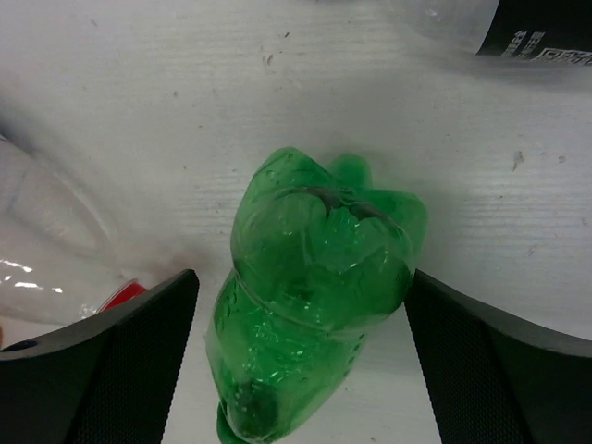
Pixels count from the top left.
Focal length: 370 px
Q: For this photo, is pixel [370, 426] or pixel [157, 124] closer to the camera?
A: Pixel [157, 124] is in front.
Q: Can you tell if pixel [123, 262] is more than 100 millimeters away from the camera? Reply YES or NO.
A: YES
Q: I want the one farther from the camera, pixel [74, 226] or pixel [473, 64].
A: Pixel [74, 226] is farther.
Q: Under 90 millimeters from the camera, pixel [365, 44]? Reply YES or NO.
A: NO
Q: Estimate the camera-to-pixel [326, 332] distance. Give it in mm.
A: It's about 110 millimeters away.
